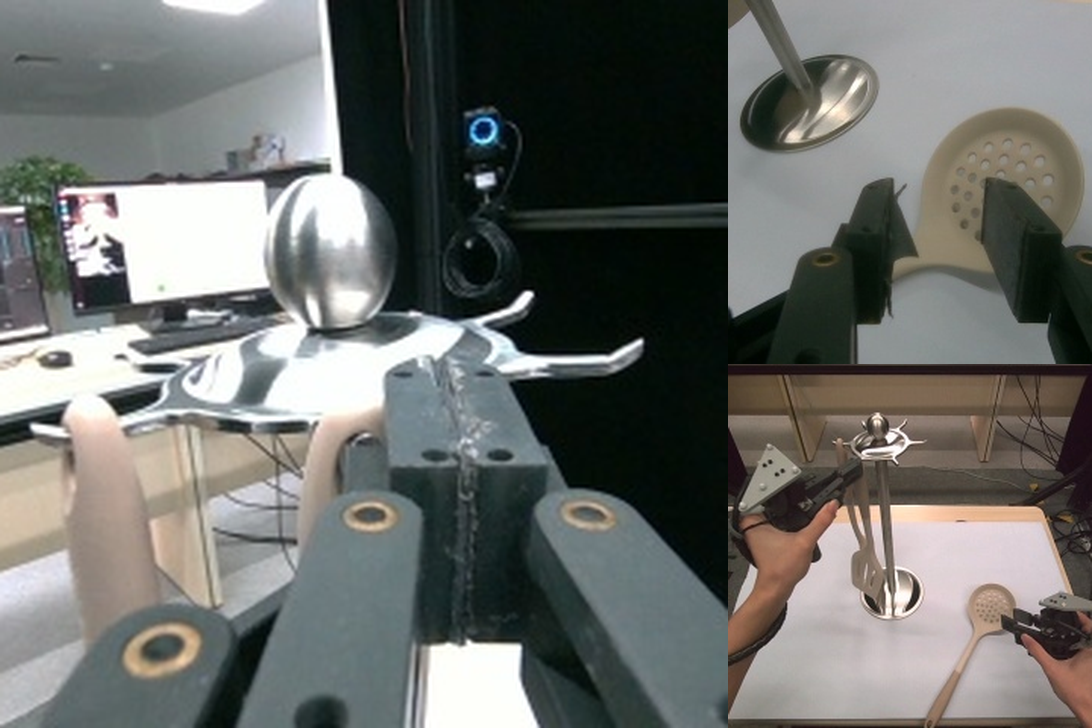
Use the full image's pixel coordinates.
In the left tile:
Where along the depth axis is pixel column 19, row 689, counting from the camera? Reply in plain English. Pixel column 19, row 689 sits about 1.60 meters away.
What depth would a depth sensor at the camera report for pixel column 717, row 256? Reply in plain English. Looks like 1.10 meters.
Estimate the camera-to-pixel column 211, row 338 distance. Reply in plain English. 1.74 meters, roughly.
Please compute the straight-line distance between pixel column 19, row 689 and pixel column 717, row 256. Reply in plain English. Estimated: 1.80 meters.
